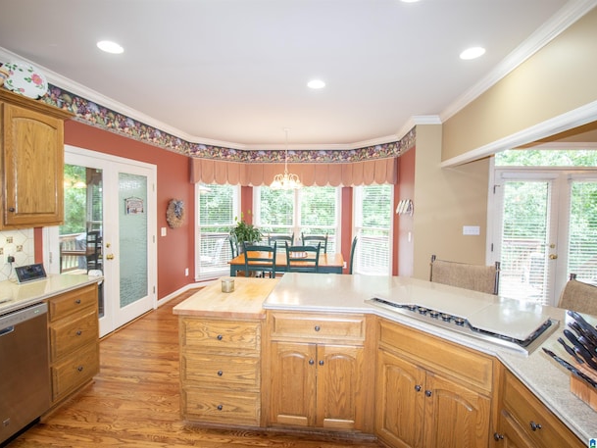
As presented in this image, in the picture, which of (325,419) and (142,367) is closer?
(325,419)

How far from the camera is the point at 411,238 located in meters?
3.95

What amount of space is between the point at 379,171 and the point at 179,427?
13.9 ft

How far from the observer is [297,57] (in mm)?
2297

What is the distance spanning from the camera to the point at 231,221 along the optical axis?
557 centimetres

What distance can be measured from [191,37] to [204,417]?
8.32 feet

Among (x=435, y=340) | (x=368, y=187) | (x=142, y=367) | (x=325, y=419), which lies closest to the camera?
(x=435, y=340)

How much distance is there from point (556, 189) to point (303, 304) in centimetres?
383

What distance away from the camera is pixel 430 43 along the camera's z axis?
6.84 ft

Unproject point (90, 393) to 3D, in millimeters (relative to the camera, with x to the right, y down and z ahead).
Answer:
(-1653, 1349, 2370)

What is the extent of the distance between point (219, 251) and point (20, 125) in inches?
144

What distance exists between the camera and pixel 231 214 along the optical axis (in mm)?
5581

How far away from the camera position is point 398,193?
4734 millimetres

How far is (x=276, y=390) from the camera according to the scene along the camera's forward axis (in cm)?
187

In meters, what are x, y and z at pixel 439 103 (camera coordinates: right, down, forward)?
(1.55, -1.32, 3.24)

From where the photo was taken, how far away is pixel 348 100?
10.5 ft

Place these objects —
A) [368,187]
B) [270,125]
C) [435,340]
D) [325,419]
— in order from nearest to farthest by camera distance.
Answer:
1. [435,340]
2. [325,419]
3. [270,125]
4. [368,187]

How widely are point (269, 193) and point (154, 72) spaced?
330cm

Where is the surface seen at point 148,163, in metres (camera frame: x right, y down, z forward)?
(-2.05, -0.83, 4.07)

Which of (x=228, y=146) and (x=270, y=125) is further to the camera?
(x=228, y=146)

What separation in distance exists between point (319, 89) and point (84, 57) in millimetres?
1976

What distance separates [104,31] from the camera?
199 cm
